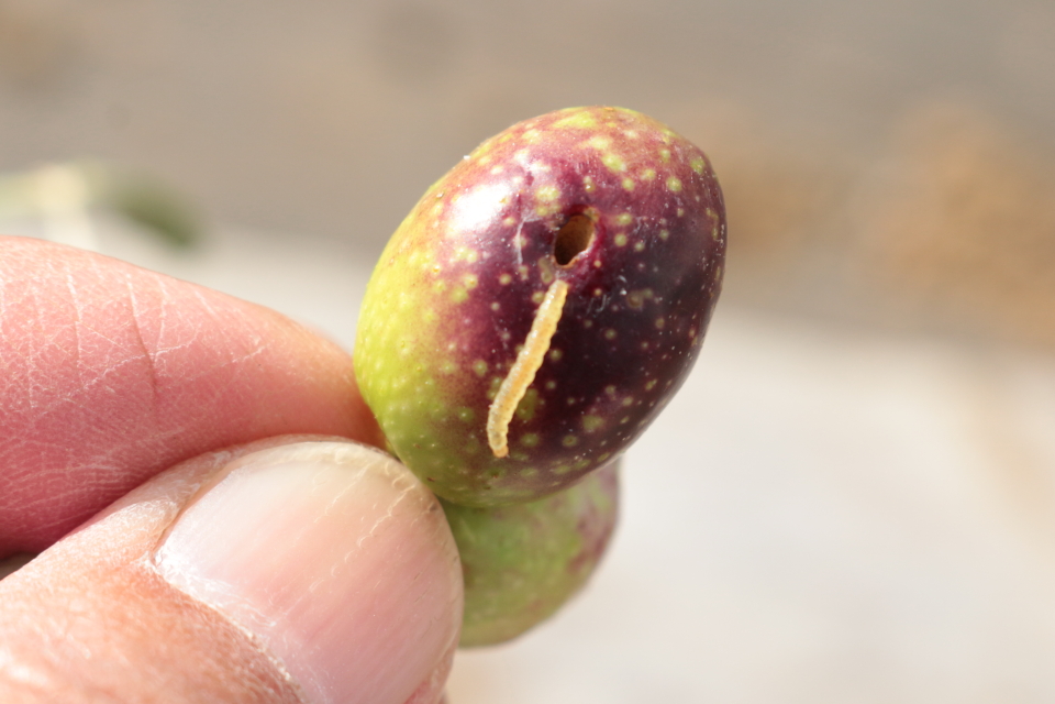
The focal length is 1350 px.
Input: Edge to edge, how wide is the purple and green olive located at (543, 305)? In centimetres, please. Use a full sentence.
Output: The purple and green olive located at (543, 305) is approximately 1.6 cm in width.
Input: I'd like the distance from the camera to the purple and green olive located at (543, 305). In centimetres, please. Use a full sentence.
Output: The purple and green olive located at (543, 305) sits 6.5 cm from the camera.
